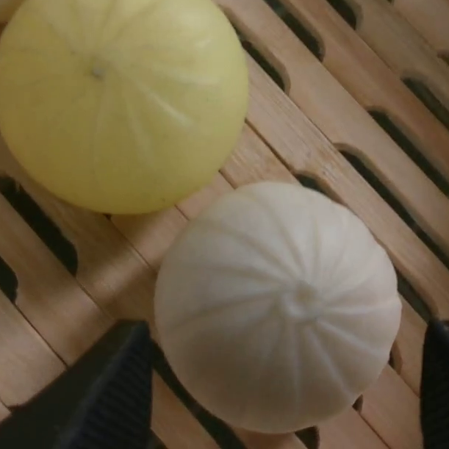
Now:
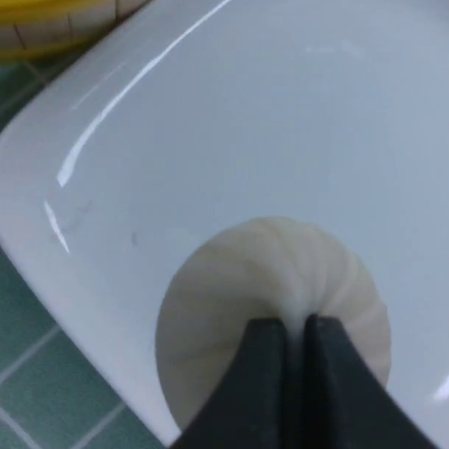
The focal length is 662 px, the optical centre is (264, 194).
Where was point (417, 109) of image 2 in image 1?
out of view
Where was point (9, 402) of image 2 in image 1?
out of view
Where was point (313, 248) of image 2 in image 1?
moved
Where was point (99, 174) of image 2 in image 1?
out of view
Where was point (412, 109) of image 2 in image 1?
out of view
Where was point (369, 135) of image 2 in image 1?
out of view
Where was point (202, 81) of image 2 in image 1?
out of view
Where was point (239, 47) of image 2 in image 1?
out of view
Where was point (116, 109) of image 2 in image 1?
out of view
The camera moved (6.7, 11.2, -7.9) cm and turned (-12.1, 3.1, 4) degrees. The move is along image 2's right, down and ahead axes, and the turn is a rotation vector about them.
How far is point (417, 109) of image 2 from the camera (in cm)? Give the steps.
In image 1: out of view, so can't triangulate
Depth by eye: about 29.4 cm
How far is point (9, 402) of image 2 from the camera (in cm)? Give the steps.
In image 1: out of view, so can't triangulate
Depth by eye: about 25.0 cm
